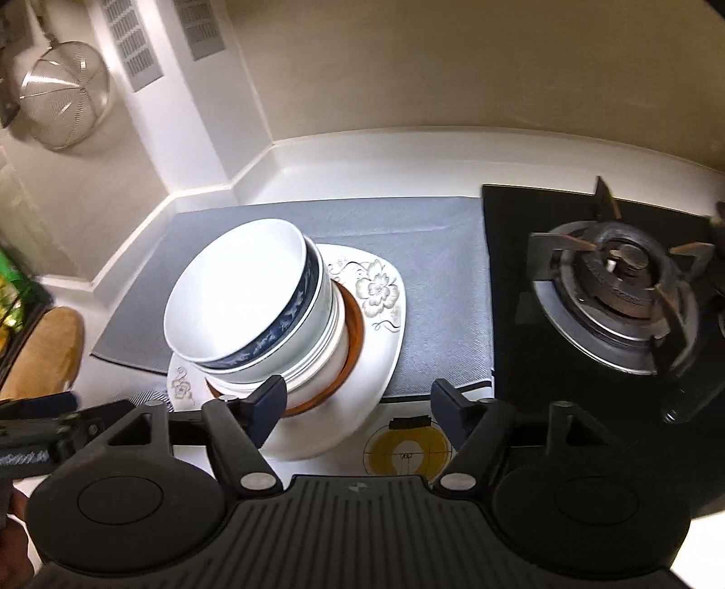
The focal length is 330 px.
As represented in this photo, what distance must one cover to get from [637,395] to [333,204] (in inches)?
17.28

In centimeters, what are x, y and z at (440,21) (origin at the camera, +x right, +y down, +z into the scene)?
(12.1, -40.9, 35.4)

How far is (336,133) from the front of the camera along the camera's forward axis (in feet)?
1.791

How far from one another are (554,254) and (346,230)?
254 millimetres

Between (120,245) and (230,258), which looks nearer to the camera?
(230,258)

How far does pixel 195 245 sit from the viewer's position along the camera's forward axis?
1.583 ft

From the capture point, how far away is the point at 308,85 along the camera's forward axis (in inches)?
19.19

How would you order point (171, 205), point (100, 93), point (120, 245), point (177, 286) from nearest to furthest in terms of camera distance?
point (177, 286) < point (100, 93) < point (120, 245) < point (171, 205)

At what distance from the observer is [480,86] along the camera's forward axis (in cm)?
41.8

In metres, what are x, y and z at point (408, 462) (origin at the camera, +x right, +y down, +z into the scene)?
(0.037, 0.114, 0.224)

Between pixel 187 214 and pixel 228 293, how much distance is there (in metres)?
0.389

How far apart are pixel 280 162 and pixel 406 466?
0.575 meters

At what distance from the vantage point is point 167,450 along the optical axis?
6.2 centimetres

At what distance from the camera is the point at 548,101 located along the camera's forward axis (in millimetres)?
398

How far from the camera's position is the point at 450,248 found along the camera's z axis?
353 millimetres

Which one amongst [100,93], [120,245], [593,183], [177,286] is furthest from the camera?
[120,245]

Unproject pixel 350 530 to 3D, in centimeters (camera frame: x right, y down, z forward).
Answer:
(-0.1, 3.6, 4.6)

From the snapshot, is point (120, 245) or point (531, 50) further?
point (120, 245)

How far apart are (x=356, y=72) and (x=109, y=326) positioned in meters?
0.543

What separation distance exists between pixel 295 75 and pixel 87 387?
576 millimetres

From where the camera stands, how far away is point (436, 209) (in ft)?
1.374

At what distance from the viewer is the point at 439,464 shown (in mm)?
216
